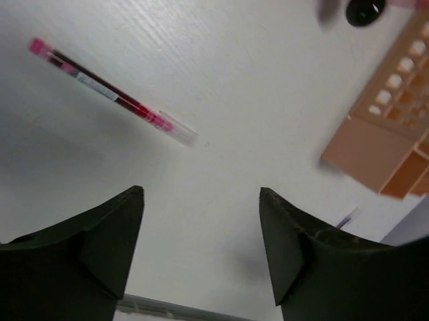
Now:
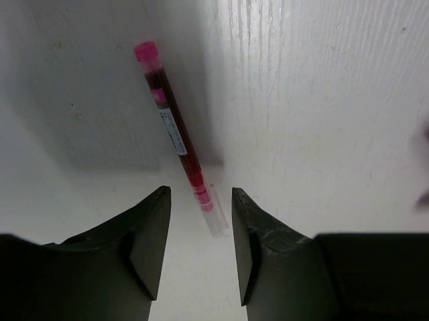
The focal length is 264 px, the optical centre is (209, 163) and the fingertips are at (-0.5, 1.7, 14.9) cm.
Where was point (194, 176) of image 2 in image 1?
[137, 109]
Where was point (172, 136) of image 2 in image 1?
[99, 89]
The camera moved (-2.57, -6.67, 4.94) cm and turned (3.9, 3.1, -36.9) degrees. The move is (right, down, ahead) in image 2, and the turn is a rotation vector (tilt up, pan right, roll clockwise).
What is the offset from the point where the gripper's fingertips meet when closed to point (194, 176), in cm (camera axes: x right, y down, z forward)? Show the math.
In image 1: (137, 109)
Lens distortion: small
With the camera's turn undone = (137, 109) rotated by (-3.9, -3.1, 36.9) degrees = (165, 89)
Parallax in y = 89 - 176 = -87 px
Pixels from centre = 89 - 163 = -74 px
Depth = (focal length * move down - pixels from centre * move ahead) / parallax = (264 * (-6.67) - (-74) * 4.94) / (-87) = (-1760.88 - (-365.56)) / (-87) = -1395.32 / (-87) = 16.0 cm
Right of the camera = (x - centre x) * depth / focal length = (194 - 209) * 16.0 / 264 = -0.9 cm
Down from the camera = (y - centre y) * depth / focal length = (176 - 163) * 16.0 / 264 = 0.8 cm
From the fingertips = (right, down, depth) - fingertips = (-0.9, 0.8, 16.0) - (-0.5, 1.7, 14.9) = (-0.4, -0.9, 1.1) cm
Would the fingertips close on that exact spot? maybe
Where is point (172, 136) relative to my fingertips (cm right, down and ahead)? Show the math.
In image 1: (99, 89)
Lens distortion: small
With the camera's turn undone = (99, 89) rotated by (-3.9, -3.1, 36.9) degrees = (147, 51)
Parallax in y = 51 - 136 = -85 px
Pixels from centre = 51 - 163 = -112 px
Depth = (focal length * move down - pixels from centre * move ahead) / parallax = (264 * (-6.67) - (-112) * 4.94) / (-85) = (-1760.88 - (-553.28)) / (-85) = -1207.6 / (-85) = 14.2 cm
Right of the camera = (x - centre x) * depth / focal length = (172 - 209) * 14.2 / 264 = -2.0 cm
Down from the camera = (y - centre y) * depth / focal length = (136 - 163) * 14.2 / 264 = -1.5 cm
From the fingertips = (right, down, depth) - fingertips = (-2.0, -1.5, 14.2) - (-0.5, 1.7, 14.9) = (-1.5, -3.2, -0.7) cm
Would the fingertips close on that exact spot? no
